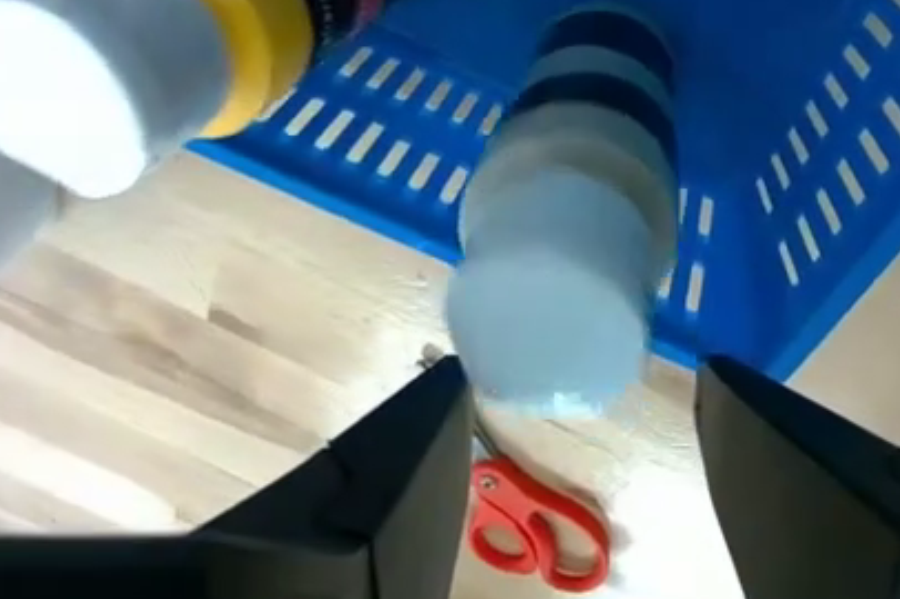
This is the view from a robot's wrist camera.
**Question:** Does the white cap near (83, 54) sit sideways between the red scissors and the image's right edge?
**Answer:** no

**Question:** If the arm on the image's left takes whichever of the two is further left, which does it take, the red scissors or the white cap near (83, 54)?
**Answer:** the white cap

**Question:** If pixel rows were numbered from the bottom of the photo upward, which of the white cap near (83, 54) or the red scissors would sit on a lower-numbered row?
**Answer:** the red scissors

**Question:** Scrolling through this picture from its upper end, which of the white cap near (83, 54) or the red scissors do you come across first?
**Answer:** the white cap

**Question:** Suppose one were moved onto the camera's line of sight to the other, both keeping their distances. Which of the white cap near (83, 54) or the red scissors would do the blocking?
**Answer:** the white cap

